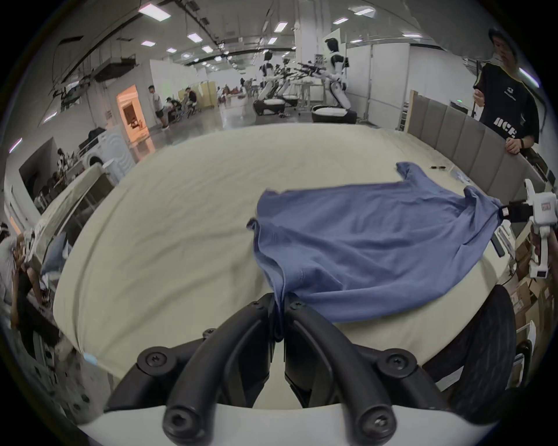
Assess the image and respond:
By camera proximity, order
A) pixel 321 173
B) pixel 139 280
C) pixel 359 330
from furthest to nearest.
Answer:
1. pixel 321 173
2. pixel 139 280
3. pixel 359 330

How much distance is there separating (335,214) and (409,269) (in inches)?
6.86

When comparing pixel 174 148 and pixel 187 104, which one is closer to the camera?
pixel 174 148

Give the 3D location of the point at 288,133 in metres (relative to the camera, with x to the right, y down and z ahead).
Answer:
(0.044, -0.461, 0.757)

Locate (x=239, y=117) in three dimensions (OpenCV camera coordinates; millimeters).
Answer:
(-1003, -2721, 3563)

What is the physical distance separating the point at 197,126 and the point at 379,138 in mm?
4409

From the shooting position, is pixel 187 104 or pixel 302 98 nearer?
pixel 302 98

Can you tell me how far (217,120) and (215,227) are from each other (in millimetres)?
4640

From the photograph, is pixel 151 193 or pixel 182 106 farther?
pixel 182 106

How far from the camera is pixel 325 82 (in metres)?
1.856

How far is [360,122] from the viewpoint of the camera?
9.044ft

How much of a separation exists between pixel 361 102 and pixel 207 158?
12.273 ft

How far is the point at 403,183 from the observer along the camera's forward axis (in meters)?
0.393

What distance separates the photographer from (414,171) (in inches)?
16.56

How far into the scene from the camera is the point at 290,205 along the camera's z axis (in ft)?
1.112

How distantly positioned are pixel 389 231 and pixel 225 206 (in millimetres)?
357

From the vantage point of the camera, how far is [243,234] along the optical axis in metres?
0.312

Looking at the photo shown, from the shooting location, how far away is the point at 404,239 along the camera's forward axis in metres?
0.258

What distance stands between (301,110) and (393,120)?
7.346 feet

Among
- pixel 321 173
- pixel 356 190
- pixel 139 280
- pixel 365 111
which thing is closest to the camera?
pixel 139 280

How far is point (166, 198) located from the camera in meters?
0.421

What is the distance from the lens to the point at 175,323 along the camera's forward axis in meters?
0.192

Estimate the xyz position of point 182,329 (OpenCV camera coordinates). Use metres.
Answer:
(-0.145, 0.159, 0.187)
